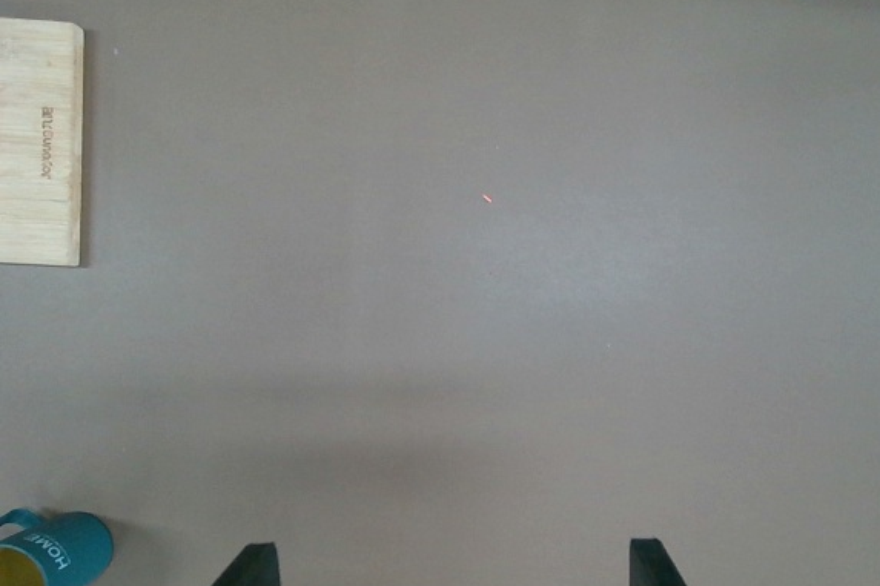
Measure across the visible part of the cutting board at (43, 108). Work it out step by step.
Physical size ≈ 23.8 cm
Edge pixels: (43, 20), (43, 264)
Size in the image = 264 − 20 = 244 px
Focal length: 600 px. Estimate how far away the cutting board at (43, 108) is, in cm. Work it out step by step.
Distance = focal length × physical size ÷ size in the image = 600 × 23.8 ÷ 244 = 58.5 cm
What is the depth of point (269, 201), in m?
0.602
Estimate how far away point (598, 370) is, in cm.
61.5
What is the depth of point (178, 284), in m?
0.605
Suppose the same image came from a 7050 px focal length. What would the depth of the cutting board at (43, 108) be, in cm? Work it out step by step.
Distance = focal length × physical size ÷ size in the image = 7050 × 23.8 ÷ 244 = 687.7 cm
